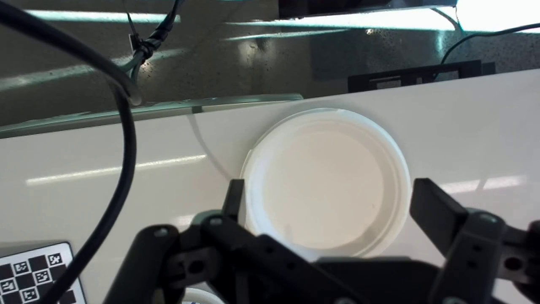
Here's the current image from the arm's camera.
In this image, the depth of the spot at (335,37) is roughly 120.8 cm.
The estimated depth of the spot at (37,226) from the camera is 44.9 cm.
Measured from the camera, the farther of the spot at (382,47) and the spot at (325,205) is the spot at (382,47).
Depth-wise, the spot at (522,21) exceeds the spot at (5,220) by 74.9 cm.
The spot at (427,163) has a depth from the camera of 41.9 cm.
